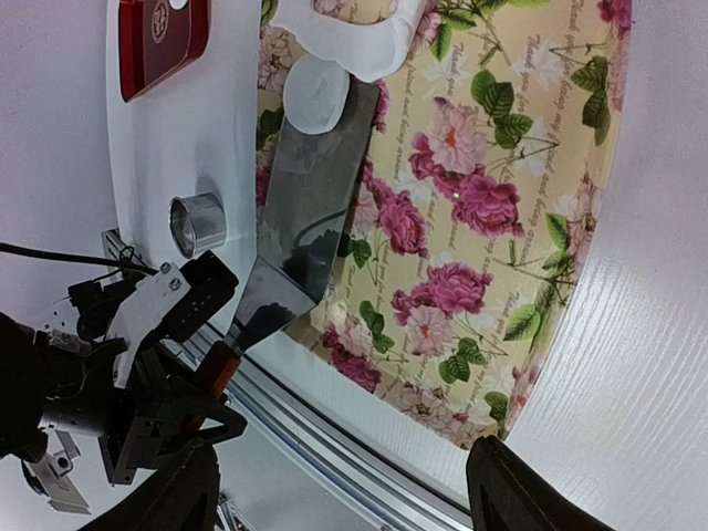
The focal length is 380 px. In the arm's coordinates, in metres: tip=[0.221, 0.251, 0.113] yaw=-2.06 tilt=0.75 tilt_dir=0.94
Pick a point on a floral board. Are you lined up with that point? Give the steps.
Floral board: at (476, 210)
Spot straight below the gripper: (509, 309)
Error right in the image ≈ -0.023 m
Error up in the image ≈ 0.045 m
Image right, in the arm's axes = (cos(yaw), sin(yaw)) = (cos(-2.06), sin(-2.06)) = (-0.470, -0.883)
Image up, in the arm's axes = (-sin(yaw), cos(yaw)) = (0.883, -0.470)
Move = error right × image right + error up × image up = -0.023 × (-0.470, -0.883) + 0.045 × (0.883, -0.470) = (0.051, -0.001) m
Goal = tip + move = (0.221, 0.251) + (0.051, -0.001) = (0.272, 0.250) m
Length of the move = √(0.051² + (-0.001)²) = 0.051 m
Lined up (within 0.02 m)? 0.051 ≥ 0.02, so no
